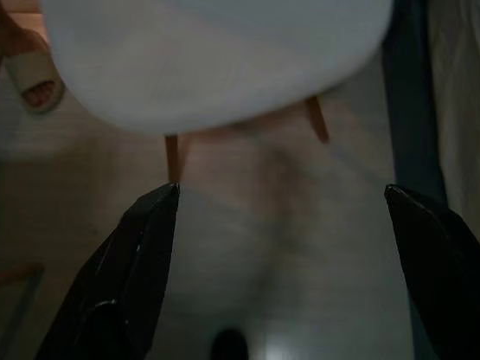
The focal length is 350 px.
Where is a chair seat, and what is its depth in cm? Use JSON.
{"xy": [212, 31], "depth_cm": 42.3}
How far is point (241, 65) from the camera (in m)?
0.407
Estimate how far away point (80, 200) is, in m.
0.825
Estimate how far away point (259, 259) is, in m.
0.767
